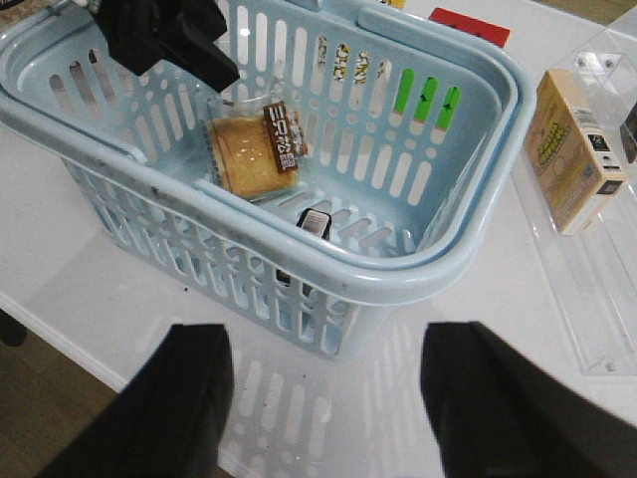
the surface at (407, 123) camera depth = 40.6 centimeters
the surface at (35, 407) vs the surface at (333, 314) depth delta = 81.6 centimeters
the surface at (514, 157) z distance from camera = 28.5 centimeters
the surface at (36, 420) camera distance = 110.7 centimeters
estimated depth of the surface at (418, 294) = 23.4 centimeters
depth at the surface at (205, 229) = 25.3 centimeters
